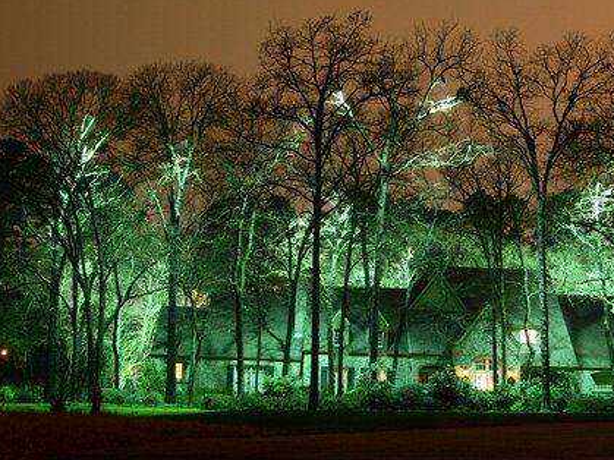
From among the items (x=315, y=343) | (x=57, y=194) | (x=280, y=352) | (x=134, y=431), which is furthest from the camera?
(x=280, y=352)

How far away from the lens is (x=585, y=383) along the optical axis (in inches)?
2639

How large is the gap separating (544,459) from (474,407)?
67.0 ft

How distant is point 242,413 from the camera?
32.0 m

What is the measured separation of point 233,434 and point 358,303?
153 feet

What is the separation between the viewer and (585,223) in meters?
42.7

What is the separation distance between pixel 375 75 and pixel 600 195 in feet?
51.9

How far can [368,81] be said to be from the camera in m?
37.5

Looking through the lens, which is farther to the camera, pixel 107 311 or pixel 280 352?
pixel 280 352

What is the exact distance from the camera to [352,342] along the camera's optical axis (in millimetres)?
69841

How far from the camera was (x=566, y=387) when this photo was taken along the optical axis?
4423 cm

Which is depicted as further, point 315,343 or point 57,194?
point 57,194

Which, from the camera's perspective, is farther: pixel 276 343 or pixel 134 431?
pixel 276 343

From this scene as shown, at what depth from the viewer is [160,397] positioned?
153 ft

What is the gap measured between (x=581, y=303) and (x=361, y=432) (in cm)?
4959

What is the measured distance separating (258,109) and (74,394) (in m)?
21.7

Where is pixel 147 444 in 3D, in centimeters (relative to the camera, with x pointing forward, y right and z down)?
(2144, -343, 463)

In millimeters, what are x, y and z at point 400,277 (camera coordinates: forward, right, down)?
(62448, 6074, 3076)

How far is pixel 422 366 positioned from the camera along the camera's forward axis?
2682 inches

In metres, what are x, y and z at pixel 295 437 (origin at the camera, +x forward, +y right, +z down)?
(23.88, -0.27, 5.05)

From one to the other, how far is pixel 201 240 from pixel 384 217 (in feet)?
34.7

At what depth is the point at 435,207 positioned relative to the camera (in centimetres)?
4617

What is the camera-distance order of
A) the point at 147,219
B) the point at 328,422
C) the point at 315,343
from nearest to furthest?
1. the point at 328,422
2. the point at 315,343
3. the point at 147,219
